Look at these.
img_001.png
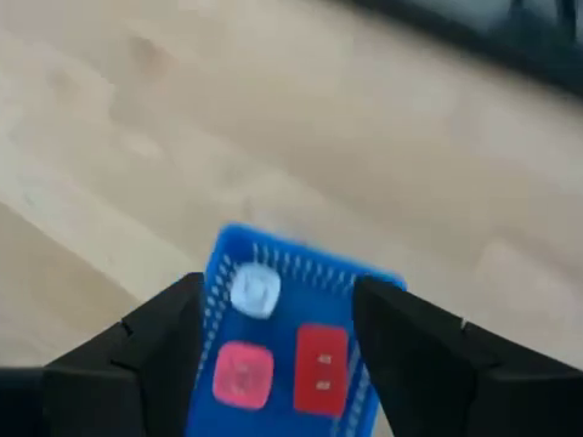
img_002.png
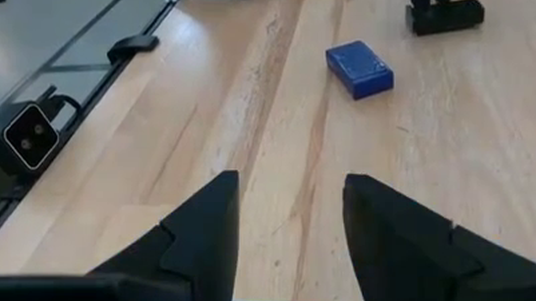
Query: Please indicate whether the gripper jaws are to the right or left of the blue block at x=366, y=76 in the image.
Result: Left
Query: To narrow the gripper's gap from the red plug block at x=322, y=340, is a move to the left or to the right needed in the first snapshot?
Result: Right
